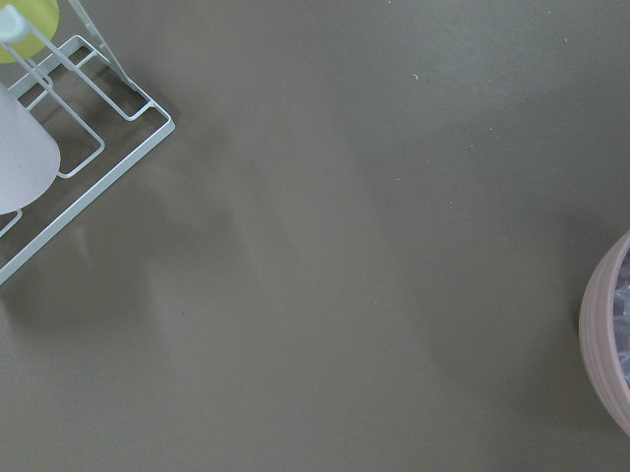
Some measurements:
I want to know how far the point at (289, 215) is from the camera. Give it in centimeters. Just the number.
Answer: 39.0
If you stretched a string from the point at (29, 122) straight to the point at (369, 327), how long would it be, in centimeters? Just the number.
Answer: 27.8
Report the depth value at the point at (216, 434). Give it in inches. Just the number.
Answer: 13.5
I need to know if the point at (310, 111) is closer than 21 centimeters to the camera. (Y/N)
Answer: N
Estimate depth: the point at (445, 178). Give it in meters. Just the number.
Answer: 0.401
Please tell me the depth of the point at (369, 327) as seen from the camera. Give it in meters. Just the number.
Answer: 0.366
